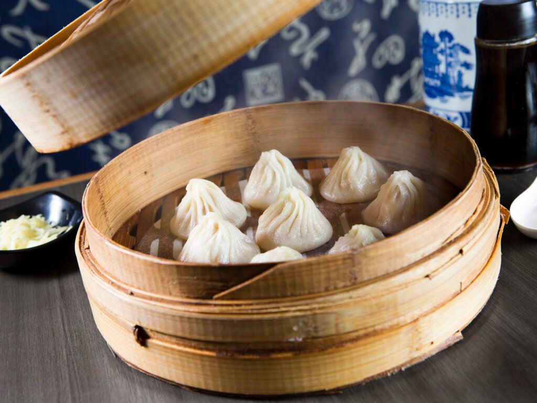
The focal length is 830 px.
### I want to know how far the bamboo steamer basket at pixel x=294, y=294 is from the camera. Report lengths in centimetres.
It's about 45.5 cm away.

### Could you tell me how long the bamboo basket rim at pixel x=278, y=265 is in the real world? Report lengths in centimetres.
Roughly 23.2 cm at its longest.

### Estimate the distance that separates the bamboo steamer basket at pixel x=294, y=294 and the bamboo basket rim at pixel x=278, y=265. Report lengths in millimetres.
Around 21 mm.

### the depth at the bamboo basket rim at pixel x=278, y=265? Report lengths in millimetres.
The bamboo basket rim at pixel x=278, y=265 sits about 446 mm away.

